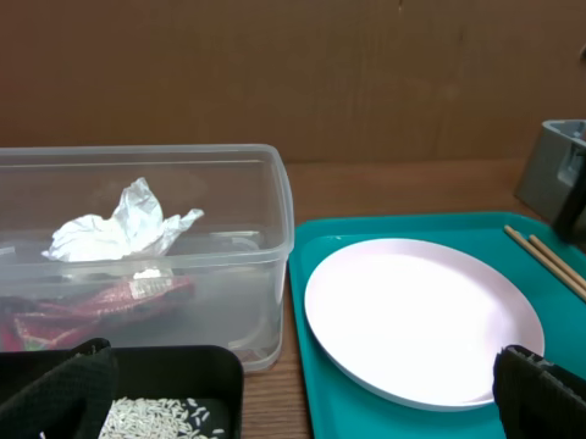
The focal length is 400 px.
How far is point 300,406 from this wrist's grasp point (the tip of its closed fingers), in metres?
0.197

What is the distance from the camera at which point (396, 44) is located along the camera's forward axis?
0.548 metres

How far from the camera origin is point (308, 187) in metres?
0.556

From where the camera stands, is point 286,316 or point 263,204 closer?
point 286,316

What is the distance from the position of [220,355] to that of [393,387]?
4.84 inches

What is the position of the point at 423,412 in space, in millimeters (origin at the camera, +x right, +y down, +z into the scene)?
(88, 131, 263)

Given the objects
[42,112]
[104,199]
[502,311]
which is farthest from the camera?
[42,112]

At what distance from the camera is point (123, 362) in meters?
0.253

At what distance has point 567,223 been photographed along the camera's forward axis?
24.3 centimetres

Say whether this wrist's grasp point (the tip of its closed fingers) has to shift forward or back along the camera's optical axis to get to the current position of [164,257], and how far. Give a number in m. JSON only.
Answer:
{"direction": "forward", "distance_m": 0.143}

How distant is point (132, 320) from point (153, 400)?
6.0cm

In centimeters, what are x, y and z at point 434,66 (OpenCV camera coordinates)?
(20.6, -22.3, 56.8)

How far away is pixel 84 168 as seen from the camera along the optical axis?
0.381 meters

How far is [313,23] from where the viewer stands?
0.527 meters

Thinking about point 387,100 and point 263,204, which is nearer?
point 263,204

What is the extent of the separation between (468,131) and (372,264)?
14.40 inches

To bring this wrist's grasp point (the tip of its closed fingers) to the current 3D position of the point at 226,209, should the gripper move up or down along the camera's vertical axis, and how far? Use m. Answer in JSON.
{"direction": "up", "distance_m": 0.045}

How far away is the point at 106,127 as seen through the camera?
1.910 feet

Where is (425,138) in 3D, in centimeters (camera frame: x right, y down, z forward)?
(21.2, -13.0, 62.4)

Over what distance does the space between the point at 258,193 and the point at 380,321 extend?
17.5cm

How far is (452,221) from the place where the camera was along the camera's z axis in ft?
1.506

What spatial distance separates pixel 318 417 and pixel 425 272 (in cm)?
18.7

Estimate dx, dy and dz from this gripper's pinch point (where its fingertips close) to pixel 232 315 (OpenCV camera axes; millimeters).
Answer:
(-42, 29, 167)

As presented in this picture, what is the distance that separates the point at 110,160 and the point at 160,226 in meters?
0.086

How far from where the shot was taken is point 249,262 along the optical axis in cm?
23.8

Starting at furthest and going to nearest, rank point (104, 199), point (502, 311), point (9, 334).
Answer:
point (104, 199), point (502, 311), point (9, 334)

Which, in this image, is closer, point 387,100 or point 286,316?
point 286,316
